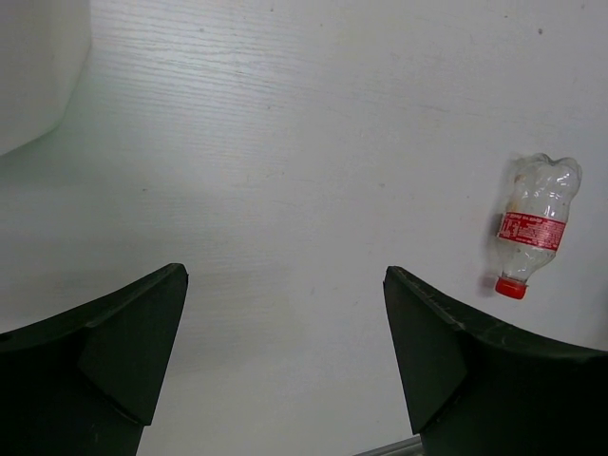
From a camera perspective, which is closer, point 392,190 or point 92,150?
point 92,150

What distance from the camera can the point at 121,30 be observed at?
248 mm

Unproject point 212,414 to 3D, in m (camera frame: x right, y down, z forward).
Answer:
(-0.077, 0.166, 0.335)

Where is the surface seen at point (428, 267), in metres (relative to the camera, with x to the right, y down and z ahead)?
(0.143, 0.039, 0.404)

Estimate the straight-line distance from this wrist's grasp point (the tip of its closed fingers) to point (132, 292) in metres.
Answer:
0.058

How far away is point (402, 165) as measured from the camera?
1.192 ft

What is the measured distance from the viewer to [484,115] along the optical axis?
39.3 cm

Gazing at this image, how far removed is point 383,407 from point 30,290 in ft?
1.192

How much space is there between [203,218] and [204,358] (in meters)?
0.123

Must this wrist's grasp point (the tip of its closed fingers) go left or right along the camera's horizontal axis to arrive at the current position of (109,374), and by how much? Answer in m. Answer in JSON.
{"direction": "left", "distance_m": 0.041}

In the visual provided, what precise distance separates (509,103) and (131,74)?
378 millimetres

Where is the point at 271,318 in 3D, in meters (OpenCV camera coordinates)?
(-0.023, 0.079, 0.339)

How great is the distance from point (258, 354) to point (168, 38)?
26.8cm

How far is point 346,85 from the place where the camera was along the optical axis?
32.2cm

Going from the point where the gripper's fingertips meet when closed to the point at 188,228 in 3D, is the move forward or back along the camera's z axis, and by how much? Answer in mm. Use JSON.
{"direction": "forward", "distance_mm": 144}

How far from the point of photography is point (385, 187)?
360mm

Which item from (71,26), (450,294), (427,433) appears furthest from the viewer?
(450,294)

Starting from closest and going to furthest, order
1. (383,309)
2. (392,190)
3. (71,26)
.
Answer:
(71,26)
(392,190)
(383,309)

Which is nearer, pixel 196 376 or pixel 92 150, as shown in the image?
pixel 92 150

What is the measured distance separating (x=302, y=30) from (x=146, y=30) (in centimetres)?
11.8

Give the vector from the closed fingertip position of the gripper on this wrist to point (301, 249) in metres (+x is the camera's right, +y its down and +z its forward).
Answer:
(0.010, -0.001, 0.188)

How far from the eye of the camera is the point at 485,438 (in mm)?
73

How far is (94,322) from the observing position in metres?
0.088

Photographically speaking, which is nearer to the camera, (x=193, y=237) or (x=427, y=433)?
(x=427, y=433)

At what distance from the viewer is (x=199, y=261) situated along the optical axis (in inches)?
11.89

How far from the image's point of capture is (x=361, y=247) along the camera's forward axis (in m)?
0.363

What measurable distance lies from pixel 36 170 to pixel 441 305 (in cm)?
26.4
